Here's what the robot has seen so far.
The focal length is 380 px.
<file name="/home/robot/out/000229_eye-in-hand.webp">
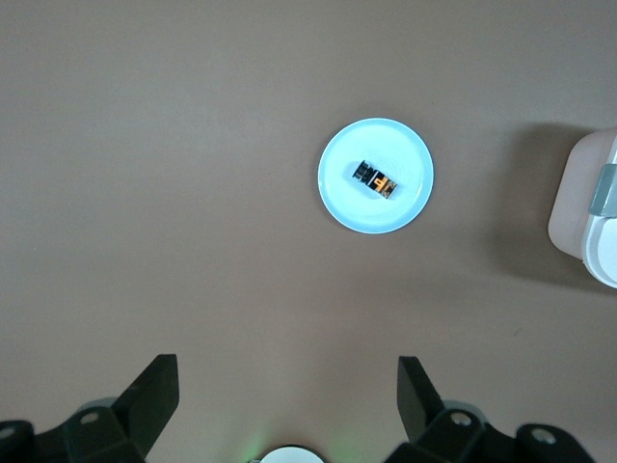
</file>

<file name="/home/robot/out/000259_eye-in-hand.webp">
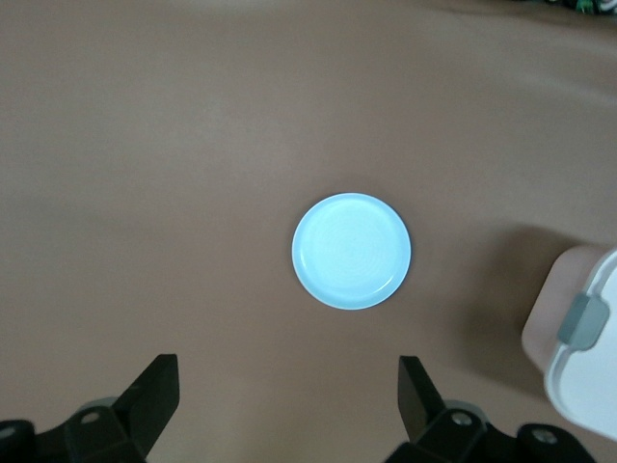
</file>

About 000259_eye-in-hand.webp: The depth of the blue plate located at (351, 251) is 603mm.
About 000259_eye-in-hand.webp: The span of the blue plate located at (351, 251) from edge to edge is 187mm.
